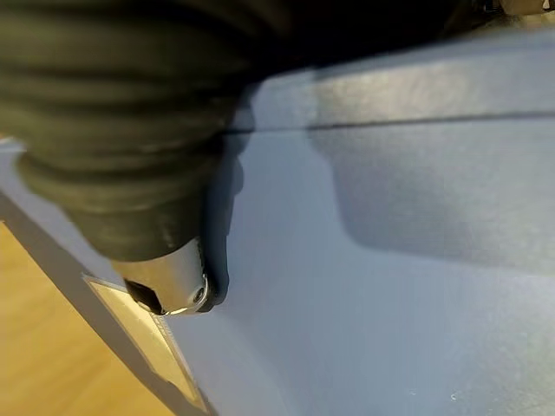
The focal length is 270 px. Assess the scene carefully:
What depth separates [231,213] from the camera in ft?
0.25

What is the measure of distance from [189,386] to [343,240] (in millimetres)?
167

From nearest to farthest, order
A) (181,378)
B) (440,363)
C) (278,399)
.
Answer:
1. (440,363)
2. (278,399)
3. (181,378)

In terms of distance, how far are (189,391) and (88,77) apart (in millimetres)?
196

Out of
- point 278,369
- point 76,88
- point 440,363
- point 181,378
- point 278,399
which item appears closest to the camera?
point 76,88

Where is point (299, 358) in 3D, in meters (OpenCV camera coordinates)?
(0.013, 0.049, 0.097)

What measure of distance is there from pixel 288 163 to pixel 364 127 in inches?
0.67

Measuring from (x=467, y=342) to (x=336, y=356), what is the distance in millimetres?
37

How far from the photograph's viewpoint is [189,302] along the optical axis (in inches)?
3.40

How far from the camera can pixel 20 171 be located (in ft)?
0.20

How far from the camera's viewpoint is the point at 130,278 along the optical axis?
0.253 feet

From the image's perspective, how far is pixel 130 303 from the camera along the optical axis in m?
0.15

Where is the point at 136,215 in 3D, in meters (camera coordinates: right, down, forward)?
(-0.027, -0.001, 0.060)

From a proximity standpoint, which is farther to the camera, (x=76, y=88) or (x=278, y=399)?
(x=278, y=399)

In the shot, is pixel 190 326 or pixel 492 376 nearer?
pixel 492 376

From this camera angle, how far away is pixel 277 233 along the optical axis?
2.87 inches

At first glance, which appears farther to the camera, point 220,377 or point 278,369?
point 220,377

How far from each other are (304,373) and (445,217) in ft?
0.26

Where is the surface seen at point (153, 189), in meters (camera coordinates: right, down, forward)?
(-0.022, -0.006, 0.056)

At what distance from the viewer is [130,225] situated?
0.06 metres

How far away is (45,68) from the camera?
0.135 ft

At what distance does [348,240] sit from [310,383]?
0.07m

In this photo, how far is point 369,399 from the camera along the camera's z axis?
9.0cm
